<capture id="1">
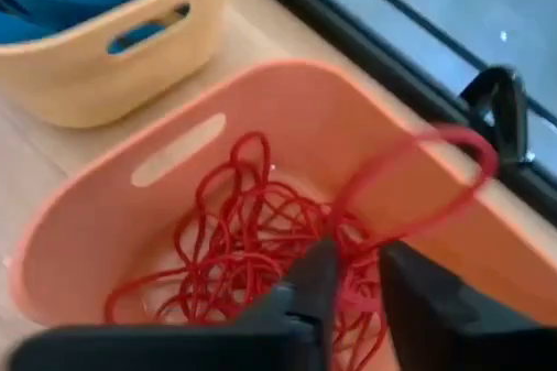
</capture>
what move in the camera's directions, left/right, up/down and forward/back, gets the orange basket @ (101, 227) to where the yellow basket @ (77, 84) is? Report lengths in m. Left 0.03 m, up 0.06 m, forward 0.02 m.
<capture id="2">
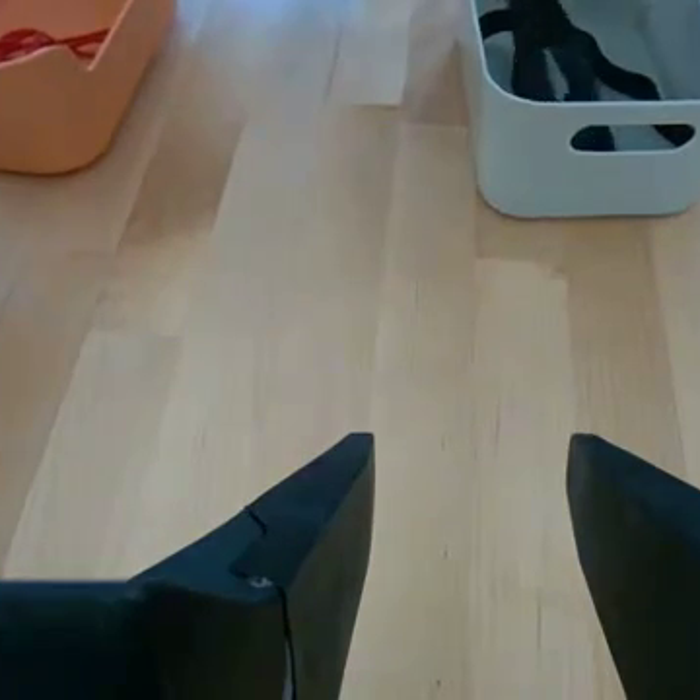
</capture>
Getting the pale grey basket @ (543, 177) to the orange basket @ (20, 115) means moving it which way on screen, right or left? Left.
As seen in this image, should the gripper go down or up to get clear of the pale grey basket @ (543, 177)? Down.
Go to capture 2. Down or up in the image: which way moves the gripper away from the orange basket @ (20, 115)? Down.
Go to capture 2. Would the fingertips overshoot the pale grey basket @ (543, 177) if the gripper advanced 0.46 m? Yes.
